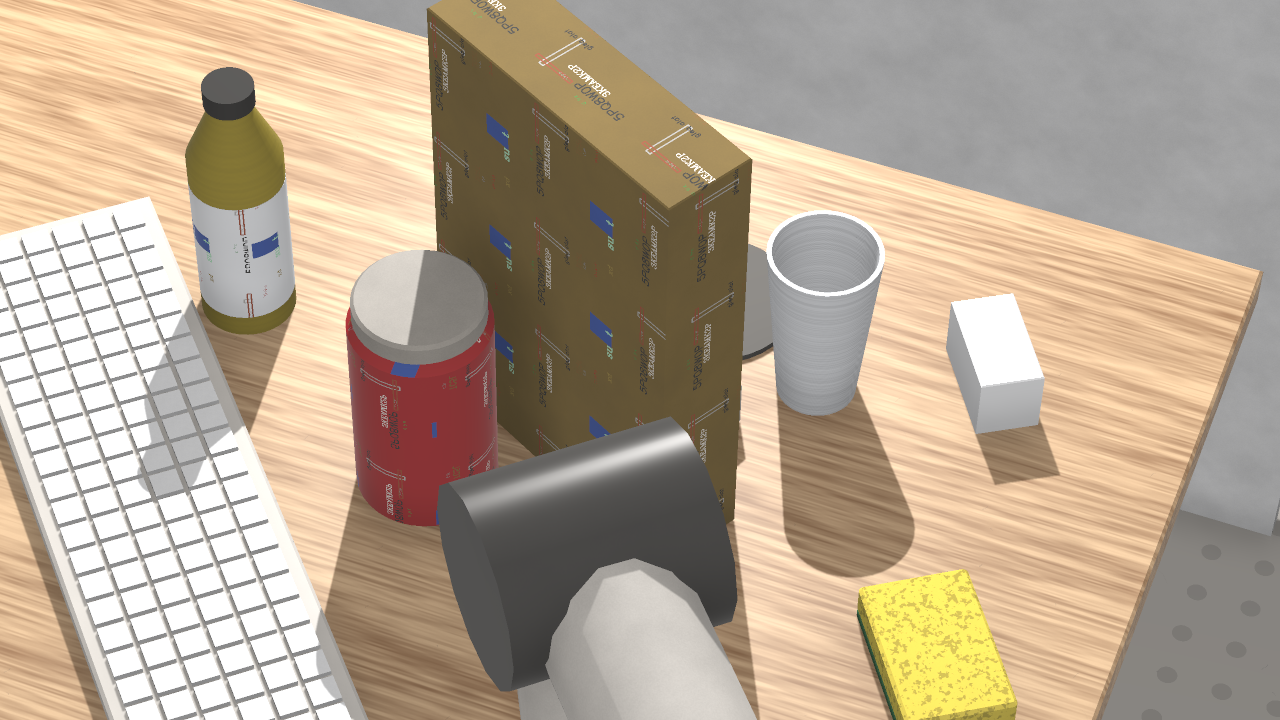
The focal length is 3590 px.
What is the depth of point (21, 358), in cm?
209.7
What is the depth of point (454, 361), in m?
1.940
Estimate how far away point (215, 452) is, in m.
2.051
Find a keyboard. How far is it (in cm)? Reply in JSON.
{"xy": [153, 484], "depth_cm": 203.5}
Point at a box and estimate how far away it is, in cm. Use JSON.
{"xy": [994, 363], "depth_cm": 207.0}
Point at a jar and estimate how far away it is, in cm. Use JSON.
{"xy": [420, 381], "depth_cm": 193.9}
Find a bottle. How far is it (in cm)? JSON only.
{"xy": [239, 209], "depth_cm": 205.5}
